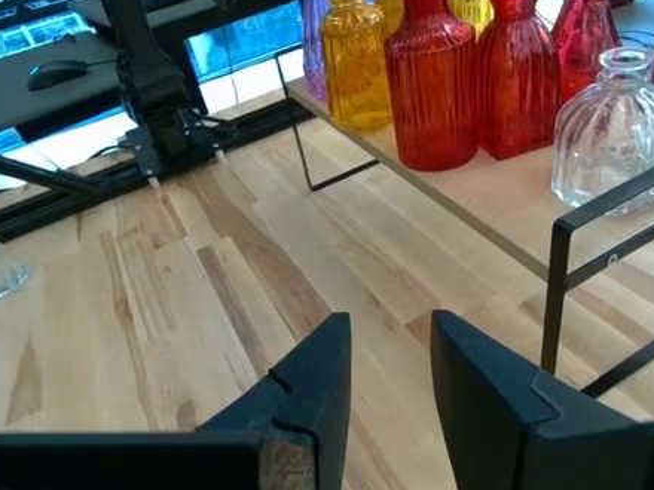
Who's farther from the camera here, the surface at <89, 149> or the shelf at pixel <486, 204>? -> The surface at <89, 149>.
Looking at this photo, what's the depth of the surface at <168, 400> in centimeters? -> 42.4 cm.
Distance from camera to the surface at <36, 306>: does it exceed 100 cm? -> Nope.
Along the camera's viewing axis, how much farther is the surface at <61, 340> than the surface at <354, 409> in centimeters? -> 13.5 cm.
Estimate how far the shelf at pixel <486, 204> lies from the surface at <61, 340> in the physical scene. Report lengths in centimeters. -> 45.1 cm.
What's the distance from my viewpoint to the surface at <254, 239> in centimeters? -> 58.5 cm.
